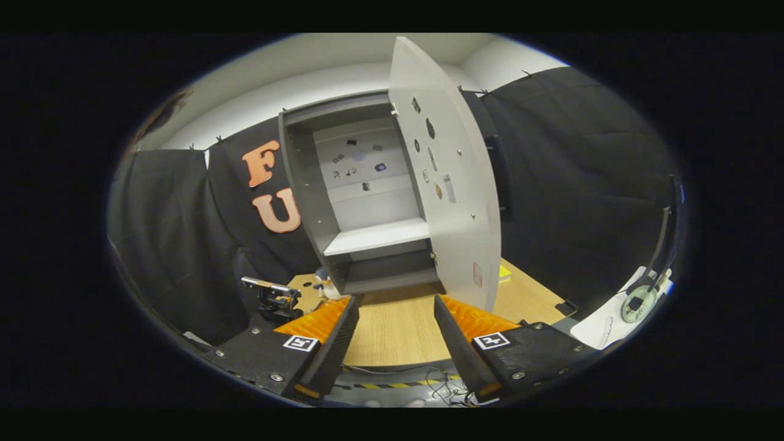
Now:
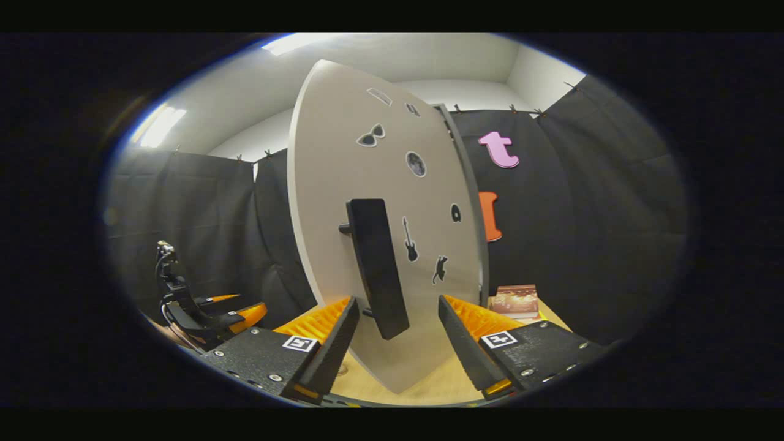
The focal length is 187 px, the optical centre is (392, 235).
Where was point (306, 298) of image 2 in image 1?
[275, 276]
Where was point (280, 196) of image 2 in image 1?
[237, 179]
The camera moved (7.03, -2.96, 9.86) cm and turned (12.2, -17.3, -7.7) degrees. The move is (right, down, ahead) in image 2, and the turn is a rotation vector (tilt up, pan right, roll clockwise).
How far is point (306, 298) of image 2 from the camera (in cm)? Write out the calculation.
In image 1: (275, 276)
Lens distortion: too large to triangulate
Depth by eye ≈ 115.1 cm
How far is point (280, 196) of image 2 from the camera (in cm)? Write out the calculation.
In image 1: (237, 179)
Lens distortion: too large to triangulate
Depth by eye ≈ 101.7 cm
